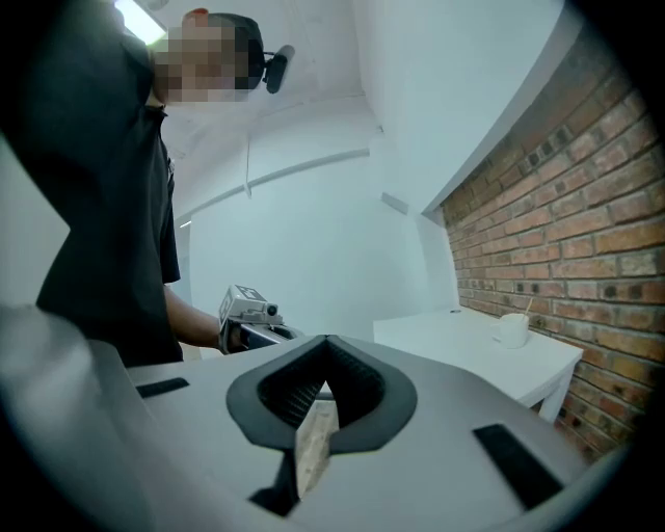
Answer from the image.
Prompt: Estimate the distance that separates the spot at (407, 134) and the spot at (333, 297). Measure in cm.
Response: 123.6 centimetres

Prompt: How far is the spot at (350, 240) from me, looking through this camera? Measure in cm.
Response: 118.5 centimetres

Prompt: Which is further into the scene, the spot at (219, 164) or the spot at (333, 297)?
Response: The spot at (219, 164)

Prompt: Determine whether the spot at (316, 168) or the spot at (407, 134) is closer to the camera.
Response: The spot at (407, 134)

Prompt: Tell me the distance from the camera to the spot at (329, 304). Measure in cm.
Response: 115.6 centimetres

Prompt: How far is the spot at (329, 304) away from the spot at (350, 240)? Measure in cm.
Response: 51.4 centimetres

